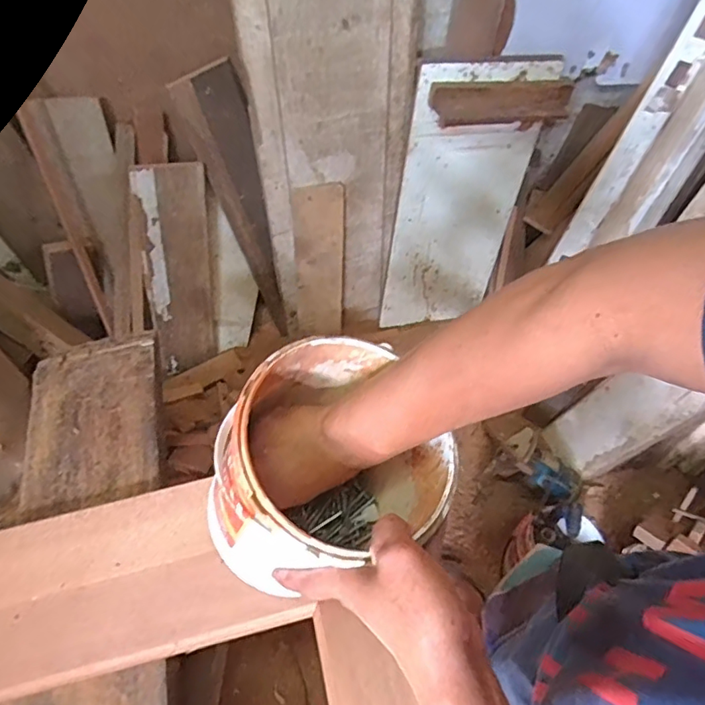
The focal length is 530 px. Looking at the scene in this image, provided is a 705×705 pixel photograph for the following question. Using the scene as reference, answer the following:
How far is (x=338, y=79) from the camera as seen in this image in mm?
1220

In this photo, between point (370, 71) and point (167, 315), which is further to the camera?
point (167, 315)

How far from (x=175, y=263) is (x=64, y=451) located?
781 mm

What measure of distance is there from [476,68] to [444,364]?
1.19 m

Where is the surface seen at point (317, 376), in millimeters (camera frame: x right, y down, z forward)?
(-34, 23, 502)

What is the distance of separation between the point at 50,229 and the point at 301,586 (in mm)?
1347

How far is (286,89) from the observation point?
1202 millimetres

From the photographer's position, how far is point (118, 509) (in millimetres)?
720

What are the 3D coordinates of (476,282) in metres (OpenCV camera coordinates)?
(0.422, -0.239, 1.814)

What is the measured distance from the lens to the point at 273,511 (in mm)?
364

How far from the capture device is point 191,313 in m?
1.60

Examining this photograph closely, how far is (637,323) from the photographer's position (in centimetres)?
27.3

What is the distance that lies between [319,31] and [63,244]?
0.85 metres

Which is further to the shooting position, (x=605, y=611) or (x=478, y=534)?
(x=478, y=534)

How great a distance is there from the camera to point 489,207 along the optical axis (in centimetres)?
162.8

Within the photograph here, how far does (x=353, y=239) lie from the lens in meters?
1.60

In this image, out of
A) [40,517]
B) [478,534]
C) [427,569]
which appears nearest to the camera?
[427,569]

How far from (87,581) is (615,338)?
26.86 inches

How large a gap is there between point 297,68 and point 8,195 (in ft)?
2.59

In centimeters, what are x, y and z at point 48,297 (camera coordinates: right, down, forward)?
(-84.1, -15.1, 146.6)

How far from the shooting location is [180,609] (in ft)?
2.13

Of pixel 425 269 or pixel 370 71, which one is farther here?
pixel 425 269

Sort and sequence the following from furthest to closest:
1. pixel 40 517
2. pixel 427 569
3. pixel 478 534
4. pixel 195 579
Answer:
pixel 478 534, pixel 40 517, pixel 195 579, pixel 427 569
